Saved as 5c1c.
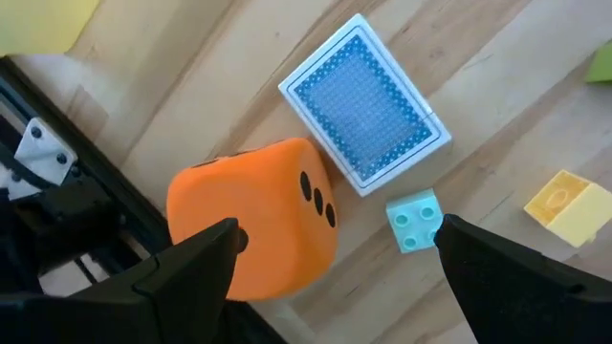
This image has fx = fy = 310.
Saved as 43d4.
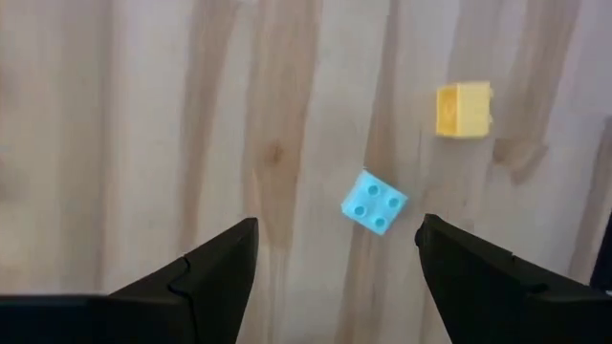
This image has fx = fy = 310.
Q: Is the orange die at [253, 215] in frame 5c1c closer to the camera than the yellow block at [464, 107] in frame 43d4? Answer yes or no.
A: Yes.
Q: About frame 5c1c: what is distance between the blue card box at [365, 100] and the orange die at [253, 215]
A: Approximately 9.6 centimeters.
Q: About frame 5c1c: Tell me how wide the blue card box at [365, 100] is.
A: Approximately 6.6 centimeters.
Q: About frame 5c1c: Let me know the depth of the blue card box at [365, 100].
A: Approximately 18.8 centimeters.
